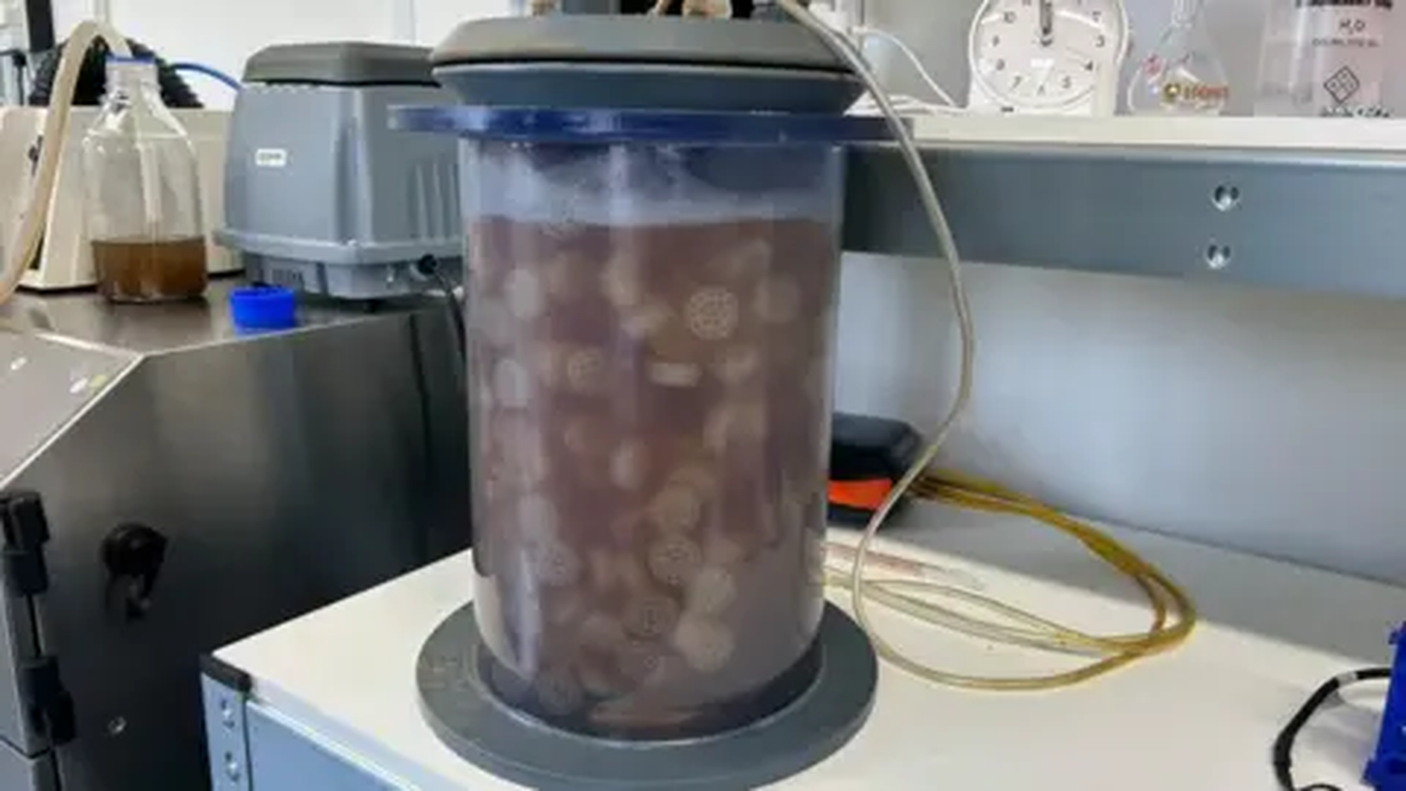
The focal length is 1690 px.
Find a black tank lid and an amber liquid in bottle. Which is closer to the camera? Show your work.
Black tank lid: at (645, 65), depth ≈ 96.4 cm
Amber liquid in bottle: at (150, 270), depth ≈ 150.5 cm
Compare the depths: 96.4 < 150.5
Closer: black tank lid
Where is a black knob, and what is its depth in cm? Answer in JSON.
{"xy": [133, 569], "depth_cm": 126.0}
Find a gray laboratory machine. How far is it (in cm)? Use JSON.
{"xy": [341, 174], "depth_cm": 142.0}
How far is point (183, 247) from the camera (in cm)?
152.6
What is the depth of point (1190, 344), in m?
1.40
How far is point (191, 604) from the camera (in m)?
1.32
